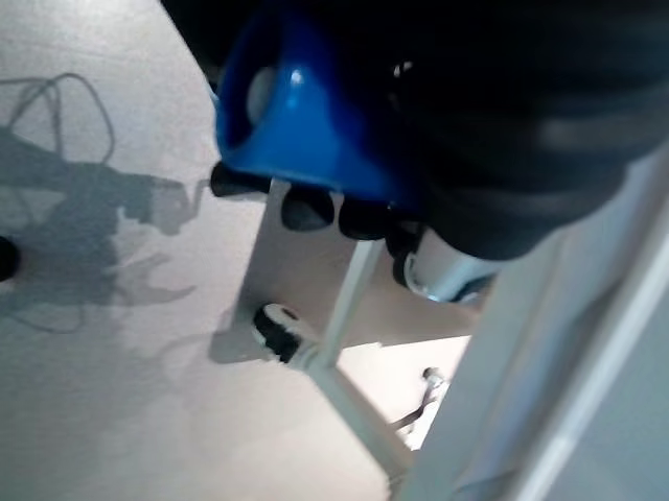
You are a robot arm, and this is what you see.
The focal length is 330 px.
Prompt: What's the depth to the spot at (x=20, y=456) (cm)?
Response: Around 48.5 cm.

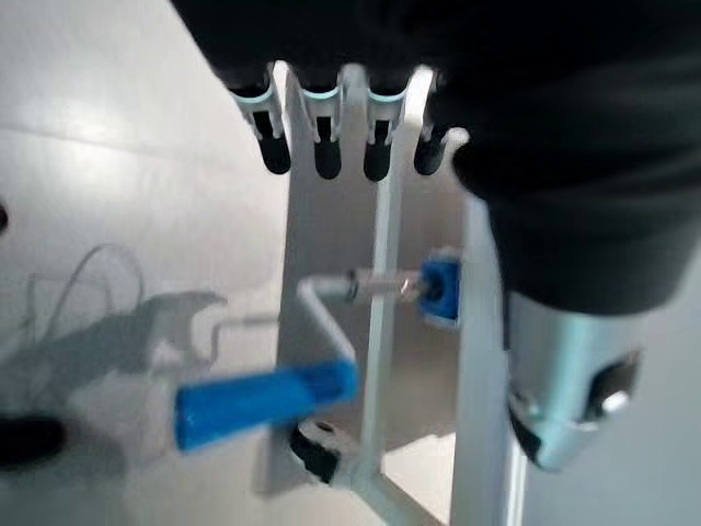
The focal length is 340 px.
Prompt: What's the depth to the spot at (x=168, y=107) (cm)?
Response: Around 58.8 cm.

